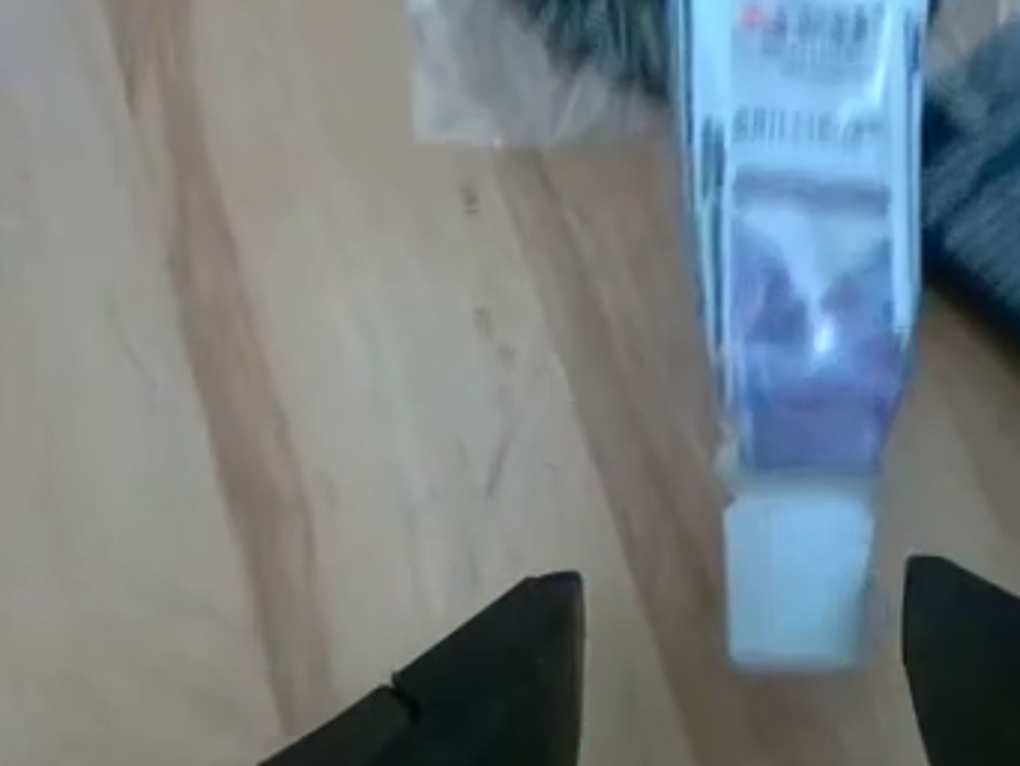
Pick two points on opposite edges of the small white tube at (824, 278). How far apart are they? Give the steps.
Actual span ≈ 2.6 cm
Edge pixels: (698, 278), (919, 278)
Apparent span = 919 − 698 = 221 px
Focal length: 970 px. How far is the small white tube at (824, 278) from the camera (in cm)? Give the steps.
Depth = focal length × actual span / apparent span = 970 × 2.6 / 221 = 11.4 cm
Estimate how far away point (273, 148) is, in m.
0.135
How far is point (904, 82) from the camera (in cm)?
11.9
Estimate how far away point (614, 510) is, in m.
0.123
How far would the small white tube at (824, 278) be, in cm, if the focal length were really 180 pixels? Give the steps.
Depth = focal length × actual span / apparent span = 180 × 2.6 / 221 = 2.1 cm
